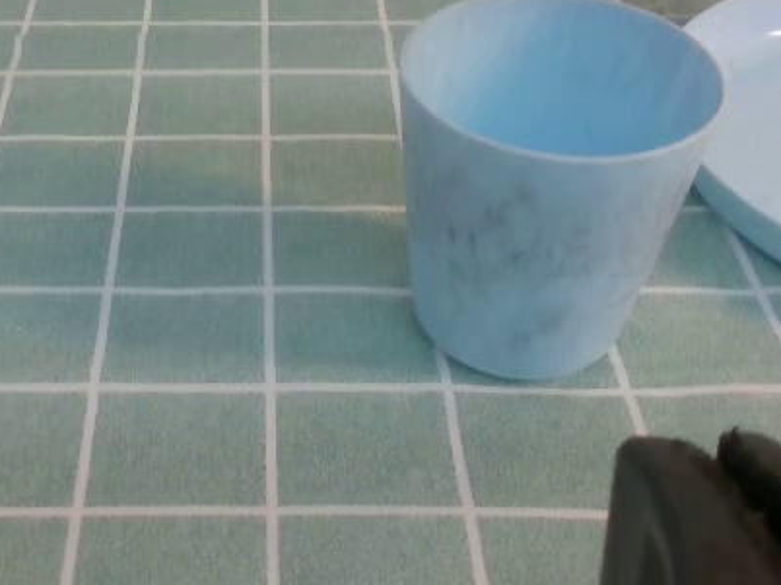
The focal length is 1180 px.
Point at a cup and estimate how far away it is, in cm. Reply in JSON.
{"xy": [560, 183], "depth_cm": 27.6}
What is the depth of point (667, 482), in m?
0.101
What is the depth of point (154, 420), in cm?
32.6
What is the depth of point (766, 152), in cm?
41.6
